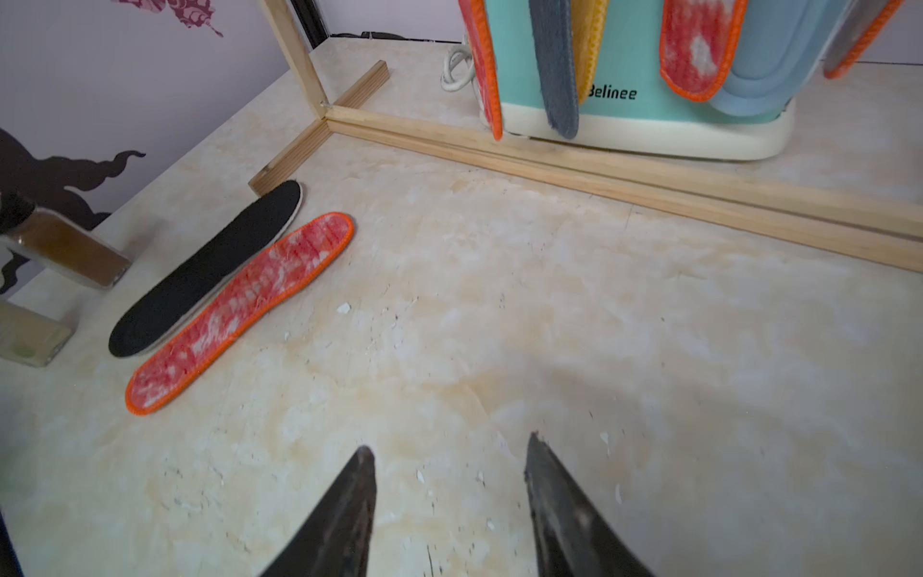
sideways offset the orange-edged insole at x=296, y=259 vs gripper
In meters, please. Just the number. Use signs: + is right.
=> -0.158
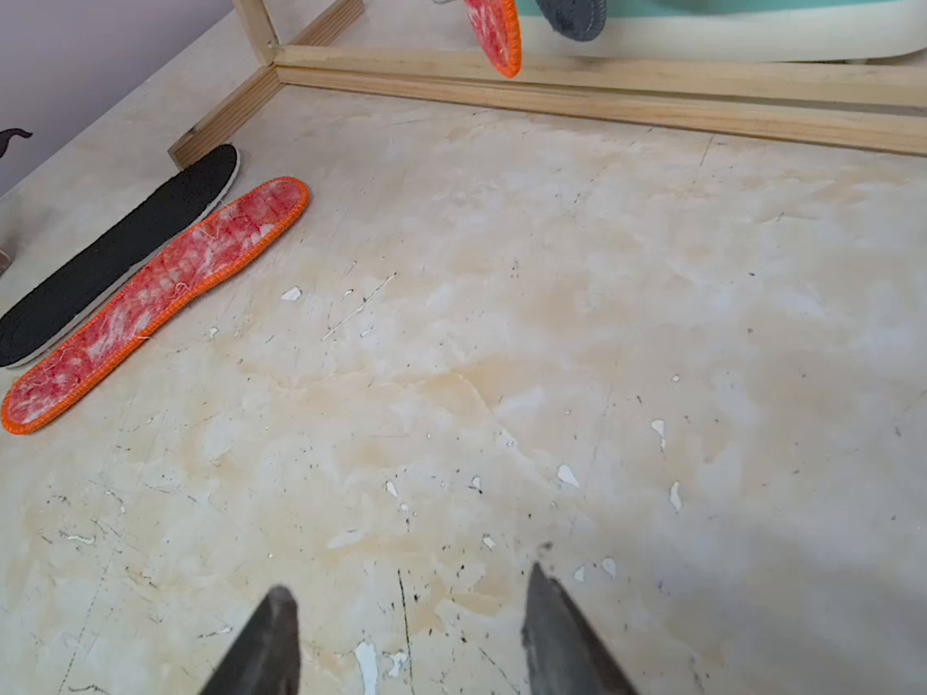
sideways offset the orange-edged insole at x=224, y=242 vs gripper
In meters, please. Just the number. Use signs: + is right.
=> -0.137
